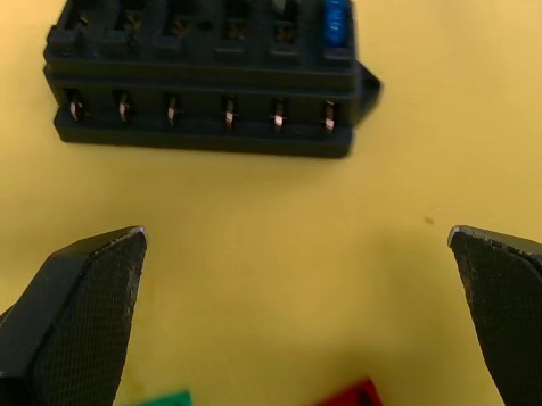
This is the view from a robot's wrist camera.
[request] Depth to the surface at (281,131), please. Roughly is fine. Tell me briefly.
[reply] The camera is 134 mm from the surface at (281,131).
[request] Distance of the surface at (159,81) from the lens? Roughly is fine. Tell me briefly.
[reply] The camera is 126 mm from the surface at (159,81).
[request] Depth estimate for the surface at (347,330), please. Roughly is fine. Tell me briefly.
[reply] Estimated at 114 mm.
